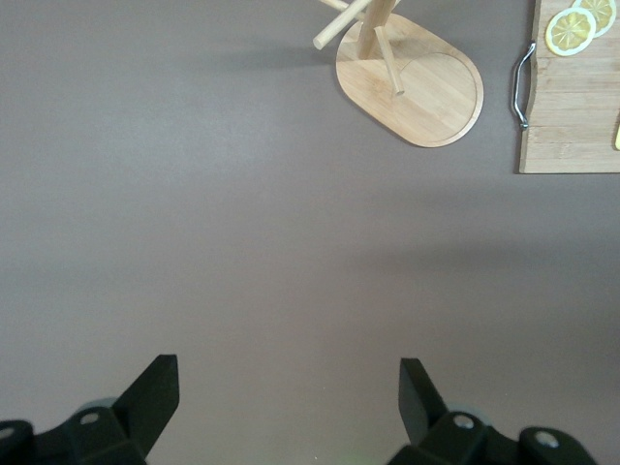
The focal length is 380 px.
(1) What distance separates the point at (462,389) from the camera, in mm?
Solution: 623 millimeters.
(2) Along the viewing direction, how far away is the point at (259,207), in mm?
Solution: 574 millimeters.
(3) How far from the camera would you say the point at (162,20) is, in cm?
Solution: 52.6 centimeters.
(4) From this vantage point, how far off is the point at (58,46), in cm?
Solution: 53.7 centimeters.
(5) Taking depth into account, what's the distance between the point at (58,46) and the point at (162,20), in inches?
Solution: 6.2 inches.
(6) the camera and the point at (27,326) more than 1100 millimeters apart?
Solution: No.
